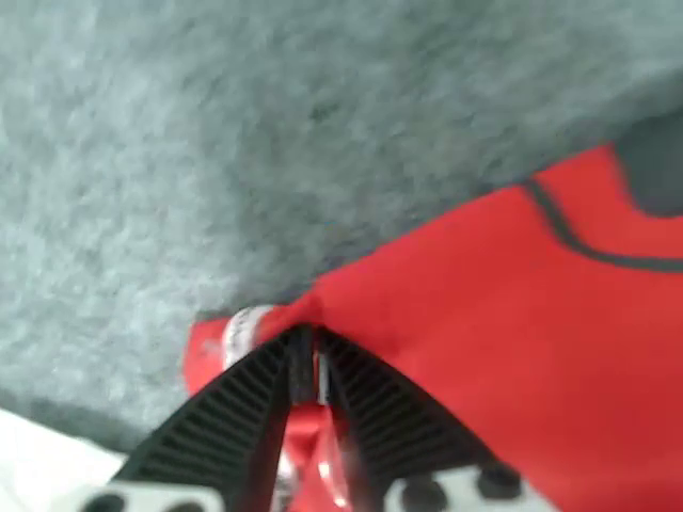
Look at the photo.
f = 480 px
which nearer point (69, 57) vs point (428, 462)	Point (428, 462)
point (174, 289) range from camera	0.132 m
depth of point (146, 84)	0.115 m
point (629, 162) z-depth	0.116 m
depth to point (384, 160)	0.120 m
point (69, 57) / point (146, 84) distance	0.019 m
